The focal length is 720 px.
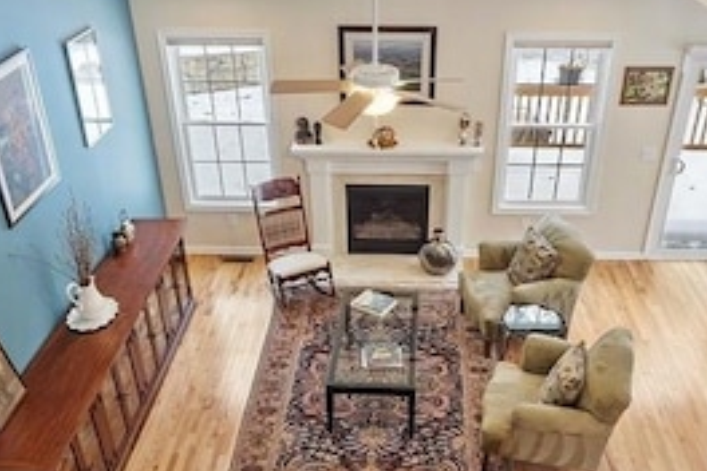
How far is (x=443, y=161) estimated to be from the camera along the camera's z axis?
270 inches

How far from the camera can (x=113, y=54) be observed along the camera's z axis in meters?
6.39

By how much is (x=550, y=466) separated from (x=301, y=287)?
3094 millimetres

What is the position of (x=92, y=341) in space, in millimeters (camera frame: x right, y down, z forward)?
(-1747, 730, 4932)

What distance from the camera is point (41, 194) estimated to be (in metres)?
5.00

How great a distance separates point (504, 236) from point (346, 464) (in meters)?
3.44

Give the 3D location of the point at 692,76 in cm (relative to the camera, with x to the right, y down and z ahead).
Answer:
(314, -145, 654)

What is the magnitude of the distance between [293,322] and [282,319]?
0.37 ft

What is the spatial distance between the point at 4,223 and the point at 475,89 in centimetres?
421

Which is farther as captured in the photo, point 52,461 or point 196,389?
point 196,389

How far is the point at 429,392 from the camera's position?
18.4 ft

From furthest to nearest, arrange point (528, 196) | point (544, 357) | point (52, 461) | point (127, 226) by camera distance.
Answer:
point (528, 196), point (127, 226), point (544, 357), point (52, 461)

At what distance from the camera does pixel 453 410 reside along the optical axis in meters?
5.40

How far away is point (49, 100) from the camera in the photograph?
205 inches

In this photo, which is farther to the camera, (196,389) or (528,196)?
(528,196)

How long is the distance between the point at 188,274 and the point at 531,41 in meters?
3.96

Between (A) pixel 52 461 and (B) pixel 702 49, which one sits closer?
(A) pixel 52 461

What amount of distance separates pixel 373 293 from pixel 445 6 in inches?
104

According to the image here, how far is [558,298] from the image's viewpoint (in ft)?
19.1

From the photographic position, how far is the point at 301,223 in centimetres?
716

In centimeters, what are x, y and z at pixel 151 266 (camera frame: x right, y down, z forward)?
(-158, 26, 580)

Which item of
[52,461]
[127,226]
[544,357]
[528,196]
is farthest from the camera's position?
[528,196]

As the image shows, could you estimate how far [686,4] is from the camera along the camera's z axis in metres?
6.33
